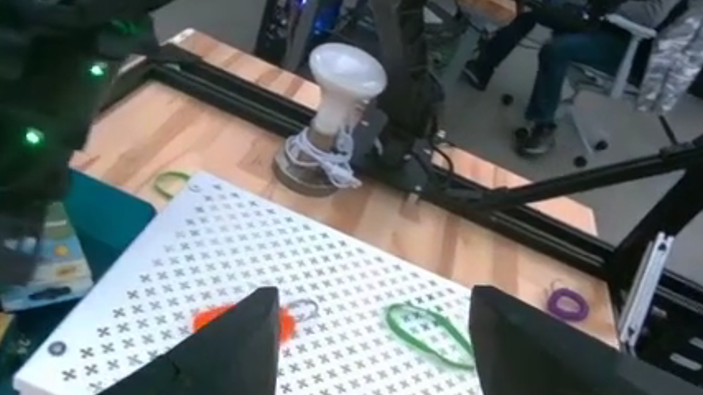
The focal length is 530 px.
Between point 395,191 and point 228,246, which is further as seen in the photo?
point 395,191

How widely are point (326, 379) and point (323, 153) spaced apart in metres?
0.390

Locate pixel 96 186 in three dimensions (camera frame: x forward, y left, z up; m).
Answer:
(0.495, 0.242, 0.010)

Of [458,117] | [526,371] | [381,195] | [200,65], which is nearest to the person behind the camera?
[526,371]

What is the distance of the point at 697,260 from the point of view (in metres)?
2.693

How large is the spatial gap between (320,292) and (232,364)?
0.326 m

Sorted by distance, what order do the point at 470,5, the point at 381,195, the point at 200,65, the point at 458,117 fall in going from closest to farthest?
the point at 381,195 → the point at 200,65 → the point at 470,5 → the point at 458,117

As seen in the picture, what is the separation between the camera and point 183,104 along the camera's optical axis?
2.476 feet

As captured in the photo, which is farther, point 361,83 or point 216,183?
point 361,83

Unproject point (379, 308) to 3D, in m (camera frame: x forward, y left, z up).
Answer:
(0.399, -0.020, -0.083)

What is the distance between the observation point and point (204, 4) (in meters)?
3.033

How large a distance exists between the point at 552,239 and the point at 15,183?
68.9 centimetres

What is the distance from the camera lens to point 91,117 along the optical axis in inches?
12.81

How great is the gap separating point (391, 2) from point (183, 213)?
0.935ft

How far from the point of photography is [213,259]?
381 millimetres

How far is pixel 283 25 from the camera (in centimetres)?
255.5

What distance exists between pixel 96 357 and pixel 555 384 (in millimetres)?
289

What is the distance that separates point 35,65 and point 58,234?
240 millimetres

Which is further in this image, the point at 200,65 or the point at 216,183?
the point at 200,65

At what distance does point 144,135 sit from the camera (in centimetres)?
67.4

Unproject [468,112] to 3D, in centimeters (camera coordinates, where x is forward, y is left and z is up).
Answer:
(302.5, -64.9, 47.3)

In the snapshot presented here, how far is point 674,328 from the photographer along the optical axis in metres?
0.787

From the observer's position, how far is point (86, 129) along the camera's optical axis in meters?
0.325
